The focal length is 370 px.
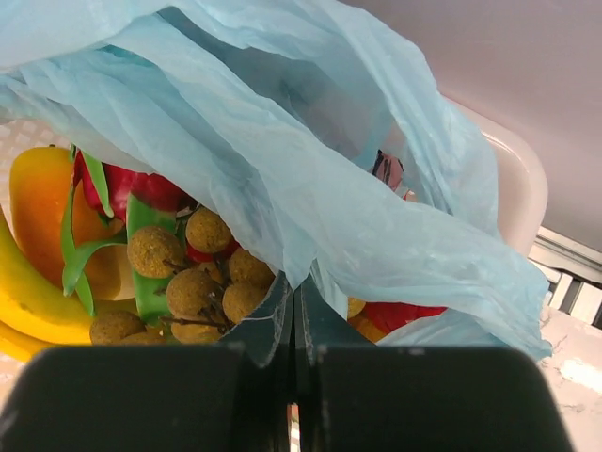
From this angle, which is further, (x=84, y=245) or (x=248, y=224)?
(x=84, y=245)

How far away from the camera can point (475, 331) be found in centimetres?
14.1

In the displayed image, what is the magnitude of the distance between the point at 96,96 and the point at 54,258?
121 mm

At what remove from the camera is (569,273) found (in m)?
0.309

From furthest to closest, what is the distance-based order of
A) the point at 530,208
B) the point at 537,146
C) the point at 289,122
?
the point at 537,146
the point at 530,208
the point at 289,122

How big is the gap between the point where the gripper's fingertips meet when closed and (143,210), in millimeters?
106

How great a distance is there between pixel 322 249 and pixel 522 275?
0.074 meters

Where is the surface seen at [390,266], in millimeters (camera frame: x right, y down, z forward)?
(31, 13, 124)

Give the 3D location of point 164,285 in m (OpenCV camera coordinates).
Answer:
(-0.069, 0.030, 0.188)

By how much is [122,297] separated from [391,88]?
19.0 centimetres

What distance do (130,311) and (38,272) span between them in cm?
5.5

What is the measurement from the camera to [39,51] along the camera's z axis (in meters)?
0.127

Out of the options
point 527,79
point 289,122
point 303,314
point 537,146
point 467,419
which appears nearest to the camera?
point 467,419

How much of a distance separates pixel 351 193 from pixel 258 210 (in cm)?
4.0

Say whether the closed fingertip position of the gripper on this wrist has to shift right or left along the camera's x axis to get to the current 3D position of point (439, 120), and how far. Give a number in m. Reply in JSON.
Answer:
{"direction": "right", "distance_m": 0.055}

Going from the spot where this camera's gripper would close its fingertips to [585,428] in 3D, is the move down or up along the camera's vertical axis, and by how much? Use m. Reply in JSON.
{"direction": "down", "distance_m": 0.140}

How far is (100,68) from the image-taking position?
0.464 feet

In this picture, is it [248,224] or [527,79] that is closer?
[248,224]

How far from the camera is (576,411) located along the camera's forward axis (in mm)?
291

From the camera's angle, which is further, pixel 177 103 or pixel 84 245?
pixel 84 245

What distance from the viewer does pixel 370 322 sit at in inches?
8.17

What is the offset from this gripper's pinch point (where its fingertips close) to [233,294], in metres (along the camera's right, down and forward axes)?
(-0.027, 0.009, 0.013)

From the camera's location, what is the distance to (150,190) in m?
0.205

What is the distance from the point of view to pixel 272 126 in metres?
0.127

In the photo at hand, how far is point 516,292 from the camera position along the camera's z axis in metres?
0.132

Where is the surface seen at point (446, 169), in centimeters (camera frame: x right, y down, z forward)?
(5.6, -2.2, 14.1)

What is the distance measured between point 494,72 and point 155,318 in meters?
0.211
